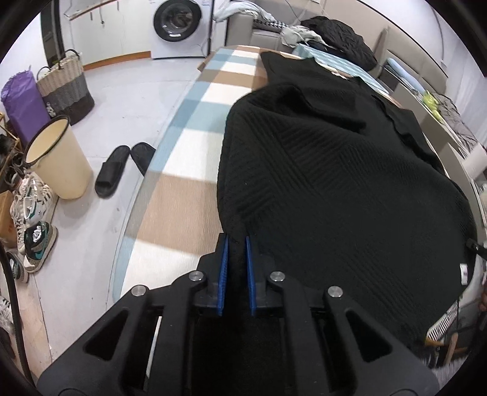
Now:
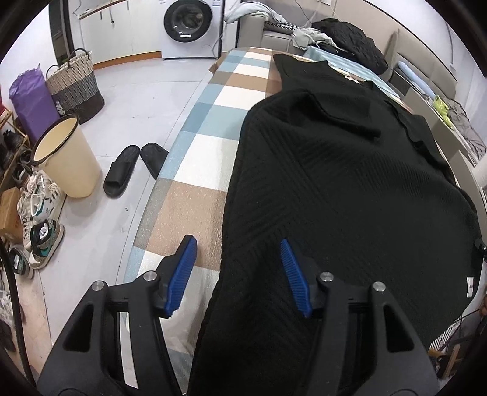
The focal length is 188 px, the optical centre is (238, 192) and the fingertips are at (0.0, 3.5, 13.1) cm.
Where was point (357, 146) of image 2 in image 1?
[341, 137]
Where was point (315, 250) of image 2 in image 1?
[299, 232]
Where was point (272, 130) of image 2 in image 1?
[257, 118]
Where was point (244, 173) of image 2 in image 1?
[232, 158]
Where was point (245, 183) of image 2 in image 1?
[232, 167]
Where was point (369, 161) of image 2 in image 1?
[354, 148]
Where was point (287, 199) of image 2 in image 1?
[271, 182]
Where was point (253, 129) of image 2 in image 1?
[238, 118]
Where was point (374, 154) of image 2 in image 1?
[359, 142]
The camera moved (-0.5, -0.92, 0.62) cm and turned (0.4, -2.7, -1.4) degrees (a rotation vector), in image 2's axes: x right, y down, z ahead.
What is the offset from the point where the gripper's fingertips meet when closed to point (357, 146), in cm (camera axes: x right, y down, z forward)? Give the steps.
Match in image 1: (341, 137)
Lens distortion: too large to triangulate
Estimated depth ≈ 18.8 cm
Right of the camera ≈ 14.2 cm
Down from the camera ≈ -5.5 cm
From the fingertips = (right, down, depth) - fingertips = (14.2, -5.5, 18.8) - (0.0, 3.5, 13.1) = (14.2, -9.0, 5.7) cm
Would closing now pinch that exact spot? no
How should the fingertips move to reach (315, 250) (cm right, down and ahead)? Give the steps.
Match in image 1: (299, 232)
Lens distortion: too large to triangulate
Estimated depth ≈ 14.0 cm
Right of the camera ≈ 6.3 cm
Down from the camera ≈ 4.7 cm
From the fingertips = (right, down, depth) - fingertips = (6.3, 4.7, 14.0) - (0.0, 3.5, 13.1) = (6.3, 1.2, 0.9) cm
Would closing now pinch that exact spot? no
